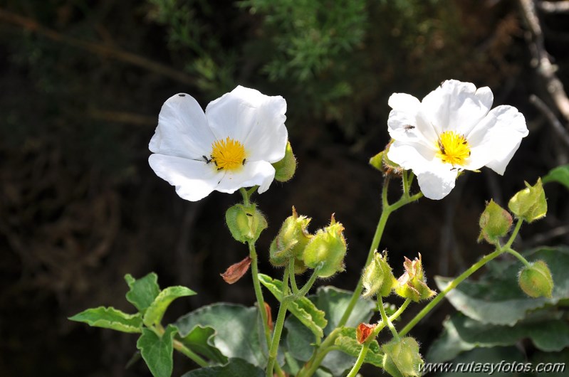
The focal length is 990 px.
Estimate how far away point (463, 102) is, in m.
0.360
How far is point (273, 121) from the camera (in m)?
0.345
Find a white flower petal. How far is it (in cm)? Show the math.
Position in the image: (250, 121)
Opposite edges: (211, 101), (285, 140)
Apparent span = √((285 - 211)² + (140 - 101)²) = 84 px
Physical span ≈ 3.0 cm
Depth = focal length · physical span / apparent span = 990 · 3.0 / 84 = 35.4 cm
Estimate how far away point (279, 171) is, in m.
0.350
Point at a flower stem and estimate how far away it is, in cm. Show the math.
Position in the image: (258, 291)
Opposite edges: (250, 242), (268, 346)
Apparent span = √((268 - 250)² + (346 - 242)²) = 106 px
Physical span ≈ 3.8 cm
Depth = focal length · physical span / apparent span = 990 · 3.8 / 106 = 35.5 cm
